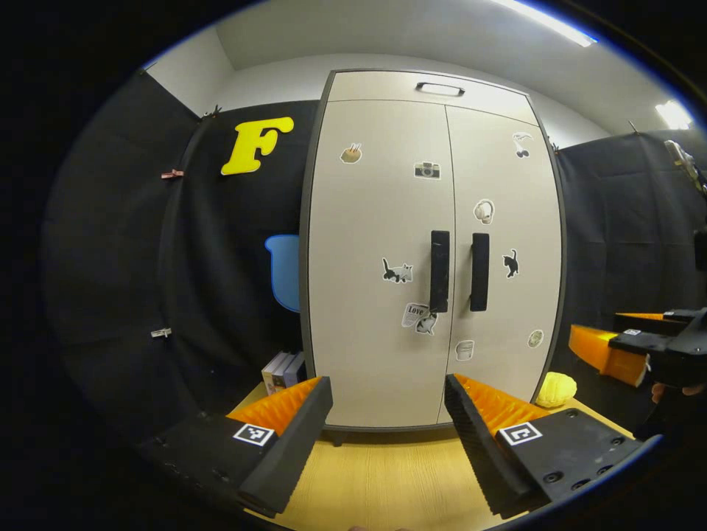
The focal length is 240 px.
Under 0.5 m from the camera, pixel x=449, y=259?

yes

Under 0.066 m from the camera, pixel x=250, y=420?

no

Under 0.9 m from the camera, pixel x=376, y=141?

yes

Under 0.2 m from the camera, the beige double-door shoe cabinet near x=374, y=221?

no

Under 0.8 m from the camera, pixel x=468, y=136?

yes

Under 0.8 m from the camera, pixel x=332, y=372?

yes

